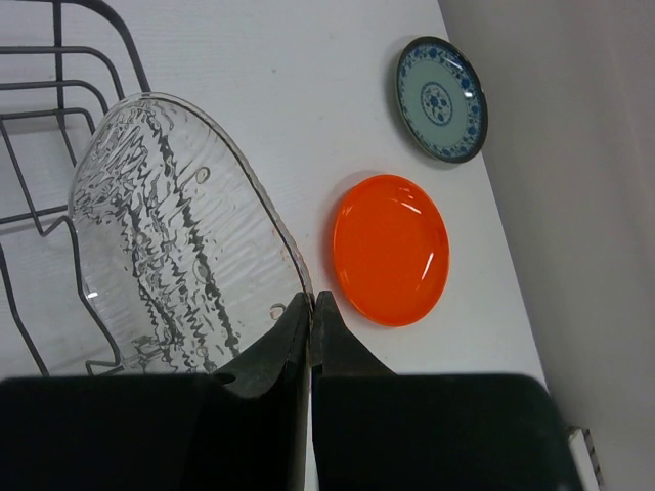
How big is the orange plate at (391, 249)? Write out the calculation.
Real span ≈ 15.2 cm
Edge pixels: (389, 174), (389, 326)
Apparent span = 326 − 174 = 152 px
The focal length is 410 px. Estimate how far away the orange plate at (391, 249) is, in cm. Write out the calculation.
Depth = focal length × real span / apparent span = 410 × 15.2 / 152 = 41.0 cm
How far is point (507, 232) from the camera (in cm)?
58.4
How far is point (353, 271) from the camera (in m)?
0.387
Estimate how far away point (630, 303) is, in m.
0.487
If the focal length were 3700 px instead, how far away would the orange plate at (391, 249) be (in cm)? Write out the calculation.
Depth = focal length × real span / apparent span = 3700 × 15.2 / 152 = 370.0 cm
